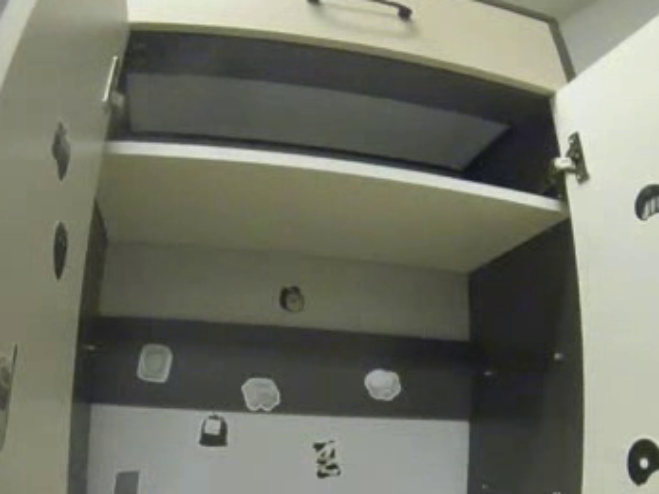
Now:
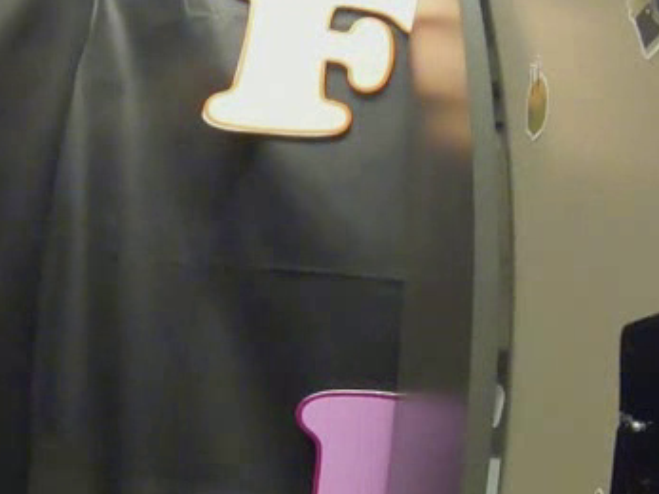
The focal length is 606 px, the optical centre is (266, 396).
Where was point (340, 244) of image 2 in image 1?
hidden
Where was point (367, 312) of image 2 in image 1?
hidden
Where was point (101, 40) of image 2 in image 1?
out of view
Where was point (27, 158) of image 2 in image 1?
out of view
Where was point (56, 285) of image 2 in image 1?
out of view
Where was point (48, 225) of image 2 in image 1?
out of view
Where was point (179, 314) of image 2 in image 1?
out of view
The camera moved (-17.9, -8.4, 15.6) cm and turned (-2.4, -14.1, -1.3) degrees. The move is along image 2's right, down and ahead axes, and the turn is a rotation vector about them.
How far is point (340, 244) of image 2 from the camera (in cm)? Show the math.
Match in image 1: hidden, so can't triangulate
Depth ≈ 65.1 cm
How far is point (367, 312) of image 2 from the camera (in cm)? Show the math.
Match in image 1: hidden, so can't triangulate
Depth ≈ 65.2 cm
